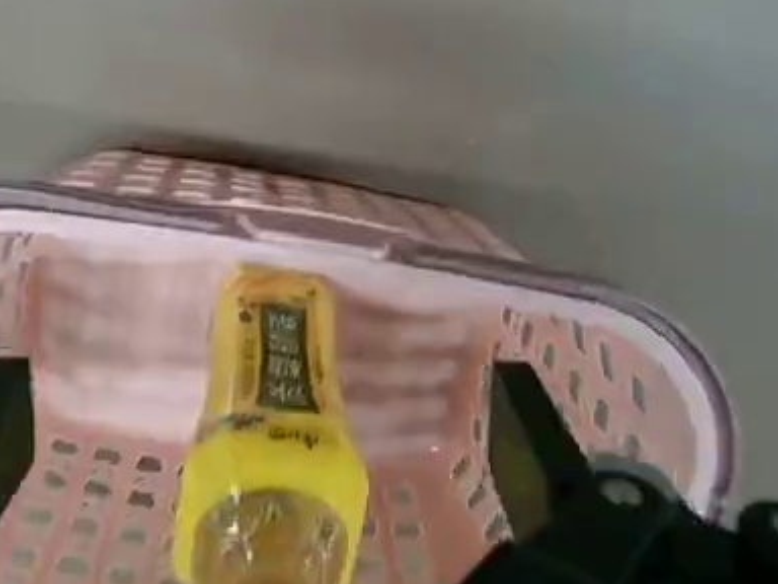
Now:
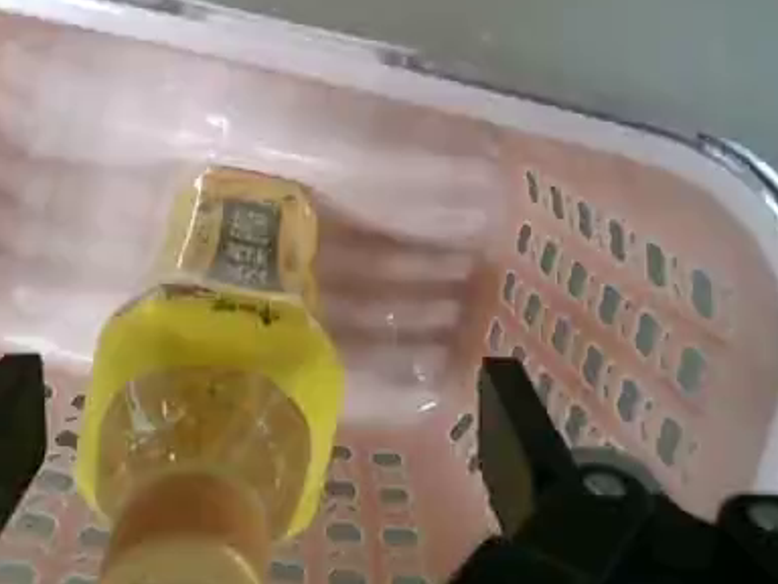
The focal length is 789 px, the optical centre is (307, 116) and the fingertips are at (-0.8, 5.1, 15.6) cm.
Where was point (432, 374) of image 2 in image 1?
[436, 422]
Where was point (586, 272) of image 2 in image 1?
[556, 353]
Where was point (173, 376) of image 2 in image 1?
[245, 498]
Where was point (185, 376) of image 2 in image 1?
[254, 497]
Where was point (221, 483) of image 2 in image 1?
out of view
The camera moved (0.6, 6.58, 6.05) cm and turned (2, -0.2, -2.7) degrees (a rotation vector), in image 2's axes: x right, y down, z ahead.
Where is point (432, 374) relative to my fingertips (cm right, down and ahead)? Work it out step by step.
Match in image 1: (436, 422)
Lens distortion: small
With the camera's turn undone = (436, 422) rotated by (-2, 0.2, 2.7) degrees = (425, 460)
Parallax in y = 460 - 374 = 86 px
Pixels from centre = 460 - 116 = 344 px
Depth = (focal length * move down - pixels from centre * move ahead) / parallax = (789 * 6.58 - 344 * 6.05) / 86 = (5191.62 - 2081.2) / 86 = 3110.42 / 86 = 36.2 cm
Right of the camera = (x - centre x) * depth / focal length = (432 - 307) * 36.2 / 789 = 5.7 cm
Down from the camera = (y - centre y) * depth / focal length = (374 - 116) * 36.2 / 789 = 11.8 cm
Offset = (right, down, depth) - fingertips = (5.7, 11.8, 36.2) - (-0.8, 5.1, 15.6) = (6.5, 6.7, 20.6) cm
Between the fingers? no
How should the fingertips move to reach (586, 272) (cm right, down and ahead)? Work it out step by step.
Match in image 1: (556, 353)
Lens distortion: small
With the camera's turn undone = (556, 353) rotated by (-2, 0.2, 2.7) degrees = (550, 395)
Parallax in y = 395 - 272 = 123 px
Pixels from centre = 395 - 116 = 279 px
Depth = (focal length * move down - pixels from centre * move ahead) / parallax = (789 * 6.58 - 279 * 6.05) / 123 = (5191.62 - 1687.95) / 123 = 3503.67 / 123 = 28.5 cm
Right of the camera = (x - centre x) * depth / focal length = (586 - 307) * 28.5 / 789 = 10.1 cm
Down from the camera = (y - centre y) * depth / focal length = (272 - 116) * 28.5 / 789 = 5.6 cm
Offset = (right, down, depth) - fingertips = (10.1, 5.6, 28.5) - (-0.8, 5.1, 15.6) = (10.9, 0.5, 12.9) cm
Between the fingers? no
